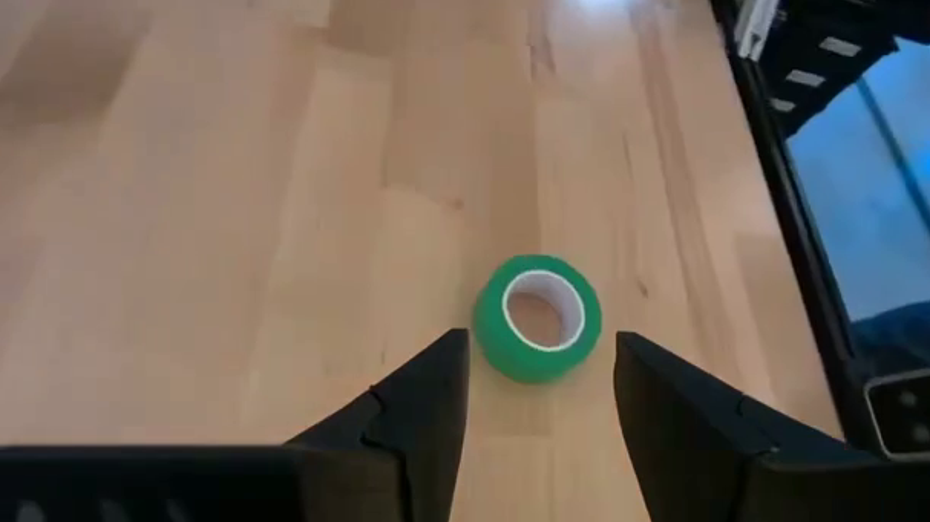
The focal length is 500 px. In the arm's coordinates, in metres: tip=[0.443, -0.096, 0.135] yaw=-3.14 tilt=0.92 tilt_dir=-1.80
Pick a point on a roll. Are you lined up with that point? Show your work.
Roll: at (533, 316)
Where the gripper would land if it went straight down: (431, 456)
Gap right in the picture ≈ 0.050 m
Gap up in the picture ≈ 0.074 m
Picture right, in the arm's axes = (cos(yaw), sin(yaw)) = (cos(-3.14), sin(-3.14)) = (-1.000, -0.002)
Picture up, in the arm's axes = (-sin(yaw), cos(yaw)) = (0.002, -1.000)
Move = gap right * picture right + gap up * picture up = 0.050 * (-1.000, -0.002) + 0.074 * (0.002, -1.000) = (-0.050, -0.074) m
Goal = tip + move = (0.443, -0.096) + (-0.050, -0.074) = (0.393, -0.170) m
Distance to move = sqrt((-0.050)^2 + (-0.074)^2) = 0.089 m
Lined up (within 0.02 m)? 0.089 >= 0.02, so no
